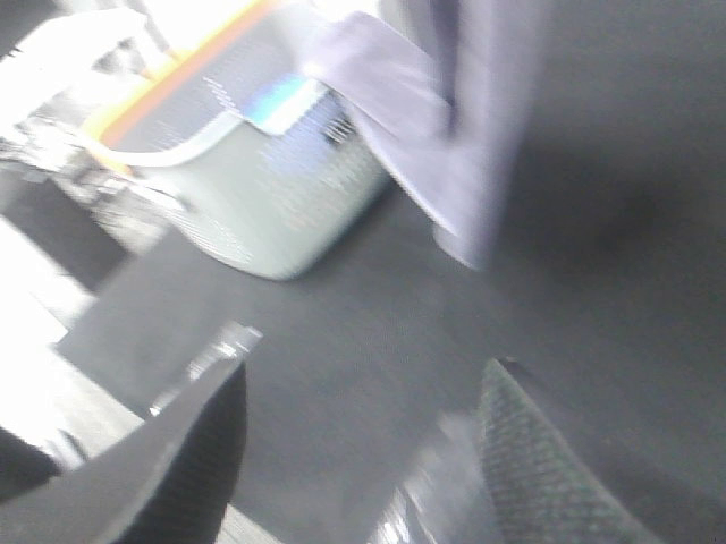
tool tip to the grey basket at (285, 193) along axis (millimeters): 425
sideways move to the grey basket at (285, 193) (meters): left by 0.065
